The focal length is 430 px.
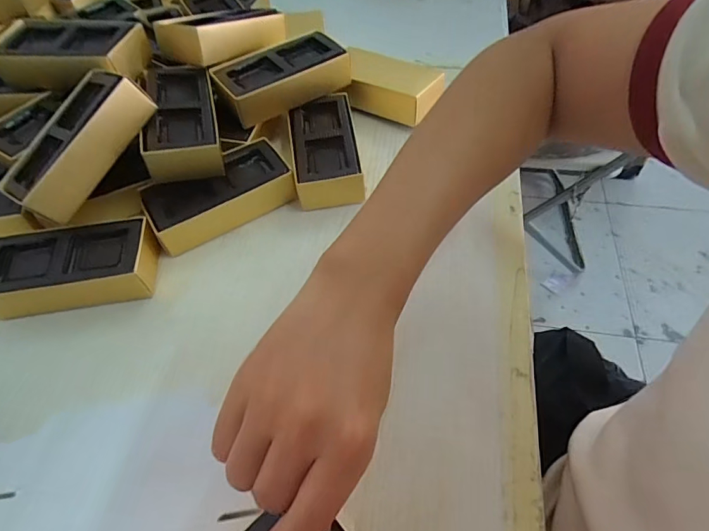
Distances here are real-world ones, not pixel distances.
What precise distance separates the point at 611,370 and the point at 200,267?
0.419 metres

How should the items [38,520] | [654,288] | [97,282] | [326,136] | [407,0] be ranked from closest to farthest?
[38,520] → [97,282] → [326,136] → [407,0] → [654,288]

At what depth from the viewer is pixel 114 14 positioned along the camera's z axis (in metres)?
0.457

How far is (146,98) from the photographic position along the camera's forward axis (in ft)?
1.064

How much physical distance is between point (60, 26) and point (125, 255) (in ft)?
0.738

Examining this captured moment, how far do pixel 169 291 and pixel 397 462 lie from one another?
0.676 ft

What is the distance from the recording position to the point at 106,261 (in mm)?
315

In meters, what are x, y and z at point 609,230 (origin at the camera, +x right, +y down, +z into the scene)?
(0.743, -0.102, 1.260)

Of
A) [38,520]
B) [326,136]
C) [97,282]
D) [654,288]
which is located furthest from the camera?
[654,288]

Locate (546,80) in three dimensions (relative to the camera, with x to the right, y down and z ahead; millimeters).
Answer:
(109, -105, 245)

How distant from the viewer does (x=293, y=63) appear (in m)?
0.391

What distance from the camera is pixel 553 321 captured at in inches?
43.03

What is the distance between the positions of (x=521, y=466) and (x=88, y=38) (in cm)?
47.1

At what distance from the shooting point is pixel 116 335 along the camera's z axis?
306 mm

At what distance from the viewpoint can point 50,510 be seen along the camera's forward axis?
0.235 m

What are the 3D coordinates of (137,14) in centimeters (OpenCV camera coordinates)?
(-21.5, -24.9, 42.8)

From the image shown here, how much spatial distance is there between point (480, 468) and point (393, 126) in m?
0.311

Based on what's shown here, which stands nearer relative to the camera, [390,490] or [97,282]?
[390,490]

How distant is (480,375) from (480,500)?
0.073 m

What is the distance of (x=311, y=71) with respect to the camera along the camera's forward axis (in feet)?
1.214

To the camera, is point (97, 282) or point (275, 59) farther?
point (275, 59)

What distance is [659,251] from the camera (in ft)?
4.070
